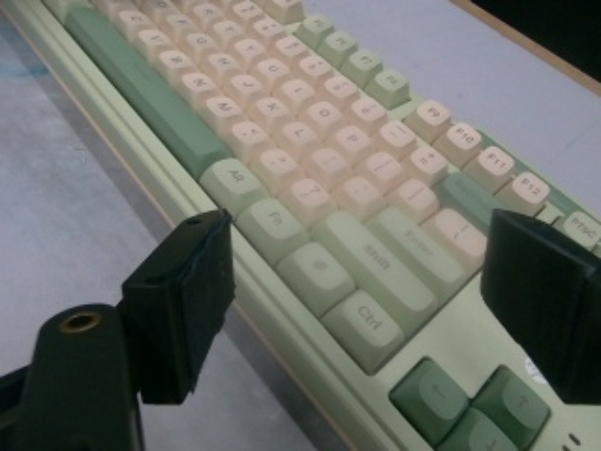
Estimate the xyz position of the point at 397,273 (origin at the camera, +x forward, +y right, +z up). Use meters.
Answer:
(0.139, 0.033, -0.016)

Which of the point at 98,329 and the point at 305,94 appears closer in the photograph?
the point at 98,329

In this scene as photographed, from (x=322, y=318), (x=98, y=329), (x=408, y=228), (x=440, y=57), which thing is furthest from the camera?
(x=440, y=57)

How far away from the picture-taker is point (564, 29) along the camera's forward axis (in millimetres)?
1394

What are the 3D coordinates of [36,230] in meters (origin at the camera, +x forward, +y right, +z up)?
(0.155, -0.096, -0.002)

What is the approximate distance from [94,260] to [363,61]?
15.7 centimetres

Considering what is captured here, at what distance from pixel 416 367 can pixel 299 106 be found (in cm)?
12.3

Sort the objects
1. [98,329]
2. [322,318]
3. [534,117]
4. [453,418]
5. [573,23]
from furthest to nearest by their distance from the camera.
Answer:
1. [573,23]
2. [534,117]
3. [322,318]
4. [453,418]
5. [98,329]

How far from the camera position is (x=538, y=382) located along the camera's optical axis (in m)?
0.130

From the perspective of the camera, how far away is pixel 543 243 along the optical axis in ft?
0.254

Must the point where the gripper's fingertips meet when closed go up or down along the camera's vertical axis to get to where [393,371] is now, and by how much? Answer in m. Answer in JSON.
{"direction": "down", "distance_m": 0.039}

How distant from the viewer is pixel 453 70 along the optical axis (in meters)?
0.314

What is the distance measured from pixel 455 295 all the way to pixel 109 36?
0.623 feet

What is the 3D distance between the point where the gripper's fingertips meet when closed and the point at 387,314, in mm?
32

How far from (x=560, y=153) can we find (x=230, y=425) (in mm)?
274

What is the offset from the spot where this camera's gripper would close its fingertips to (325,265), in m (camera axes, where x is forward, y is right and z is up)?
(0.024, -0.007, -0.007)

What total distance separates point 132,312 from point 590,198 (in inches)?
10.98

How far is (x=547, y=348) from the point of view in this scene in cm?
7.6

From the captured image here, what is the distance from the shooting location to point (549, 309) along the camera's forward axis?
7.6cm

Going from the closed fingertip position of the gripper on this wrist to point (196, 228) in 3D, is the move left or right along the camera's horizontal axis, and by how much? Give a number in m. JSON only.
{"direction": "left", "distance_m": 0.038}

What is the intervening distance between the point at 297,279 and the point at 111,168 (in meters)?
0.102

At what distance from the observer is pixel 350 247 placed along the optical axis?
0.466 ft

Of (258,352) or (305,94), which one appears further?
(305,94)

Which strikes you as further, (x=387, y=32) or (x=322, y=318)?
(x=387, y=32)

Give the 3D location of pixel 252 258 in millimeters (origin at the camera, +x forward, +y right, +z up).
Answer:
(141, -16, -11)

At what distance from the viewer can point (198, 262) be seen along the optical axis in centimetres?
7.7

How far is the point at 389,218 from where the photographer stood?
154 millimetres
